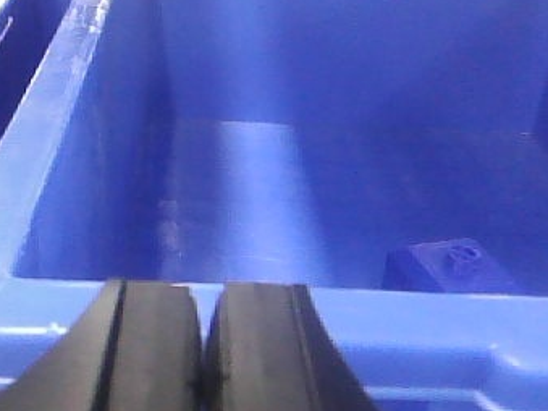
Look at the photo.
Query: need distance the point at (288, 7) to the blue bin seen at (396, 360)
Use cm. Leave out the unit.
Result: 46.6
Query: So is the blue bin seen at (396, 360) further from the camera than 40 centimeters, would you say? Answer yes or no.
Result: No.
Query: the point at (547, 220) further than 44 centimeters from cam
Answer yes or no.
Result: Yes.
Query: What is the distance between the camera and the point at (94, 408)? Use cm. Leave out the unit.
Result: 8.3
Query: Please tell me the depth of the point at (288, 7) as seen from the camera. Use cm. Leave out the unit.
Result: 60.1
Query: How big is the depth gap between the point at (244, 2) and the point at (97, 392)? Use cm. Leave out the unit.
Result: 50.9
